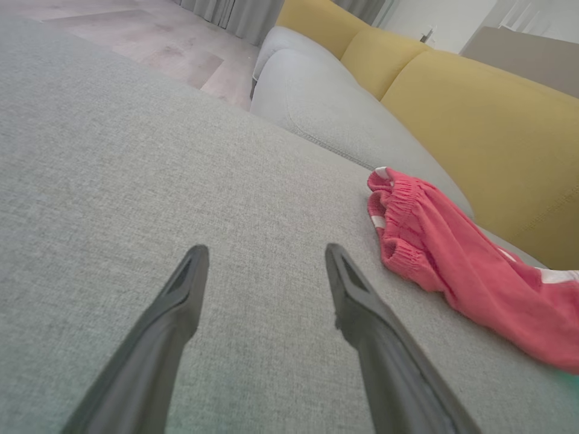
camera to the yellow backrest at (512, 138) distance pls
approx. 82.5 centimeters
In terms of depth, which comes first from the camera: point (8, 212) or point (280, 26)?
point (8, 212)
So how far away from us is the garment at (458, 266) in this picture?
approx. 22.6 centimeters
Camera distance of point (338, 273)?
approx. 9.4 centimeters
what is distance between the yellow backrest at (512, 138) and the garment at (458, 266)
approx. 79.8 centimeters
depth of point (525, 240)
approx. 72.9 centimeters
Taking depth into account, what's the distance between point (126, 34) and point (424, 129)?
approx. 159.2 centimeters
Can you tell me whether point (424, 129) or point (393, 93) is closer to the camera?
point (424, 129)
